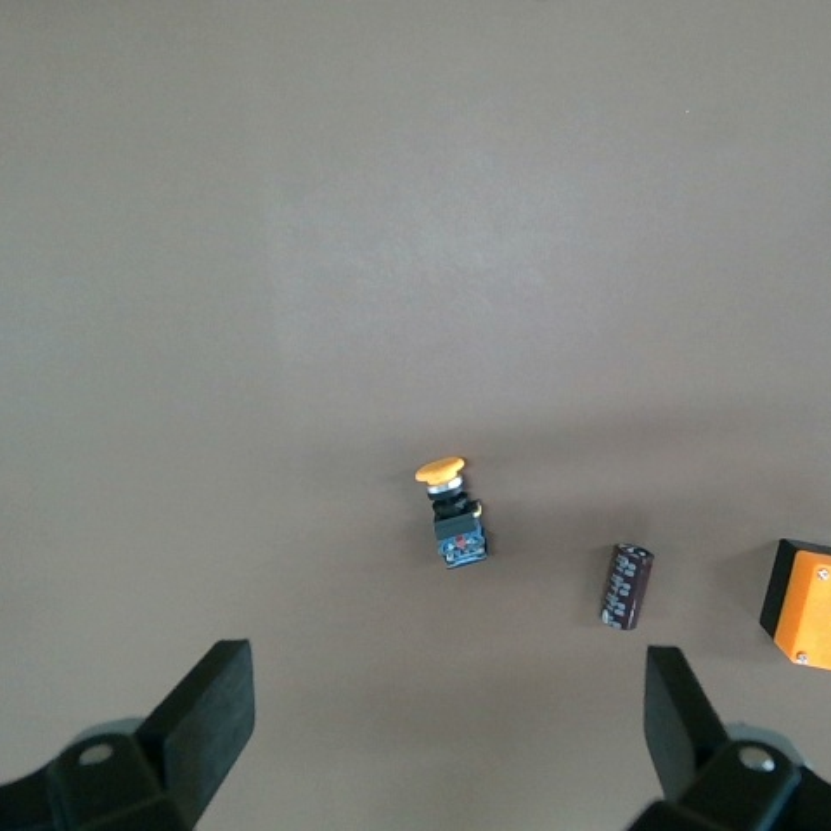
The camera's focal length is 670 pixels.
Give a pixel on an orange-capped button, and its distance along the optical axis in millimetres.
(454, 513), 510 millimetres
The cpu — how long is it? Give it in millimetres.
I don't see any cpu in this image.
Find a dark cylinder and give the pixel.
(627, 586)
